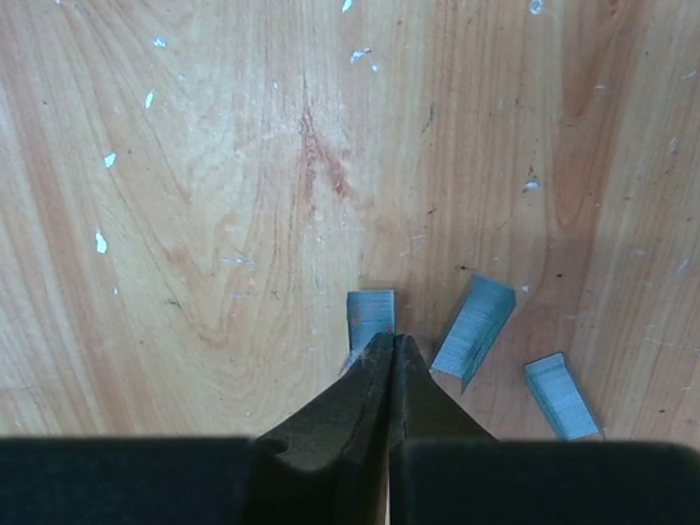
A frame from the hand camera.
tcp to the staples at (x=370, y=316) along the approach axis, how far 7 millimetres.
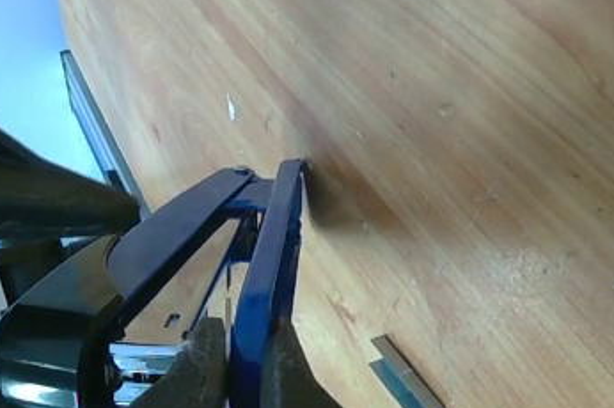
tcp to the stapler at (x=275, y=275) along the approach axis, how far 12 millimetres.
